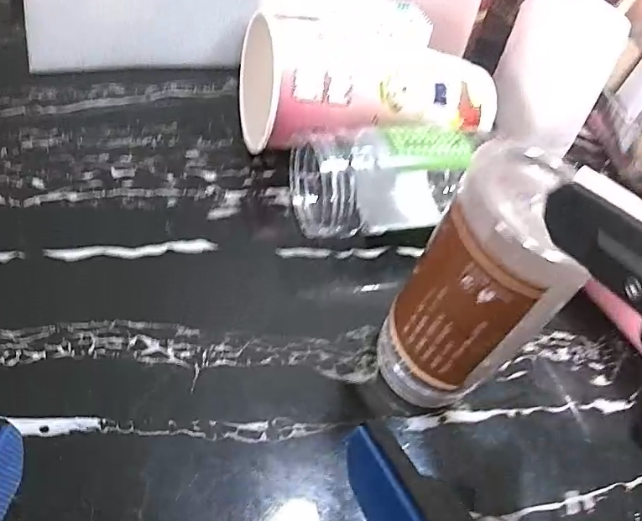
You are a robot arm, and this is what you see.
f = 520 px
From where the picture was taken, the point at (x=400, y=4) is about 355 millimetres away.
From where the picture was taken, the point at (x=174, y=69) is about 373 millimetres away.
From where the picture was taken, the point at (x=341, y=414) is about 235 millimetres away.
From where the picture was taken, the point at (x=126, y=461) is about 198 millimetres away.
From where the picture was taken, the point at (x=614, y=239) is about 113 millimetres away.
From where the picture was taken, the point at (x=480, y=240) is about 168 millimetres away.
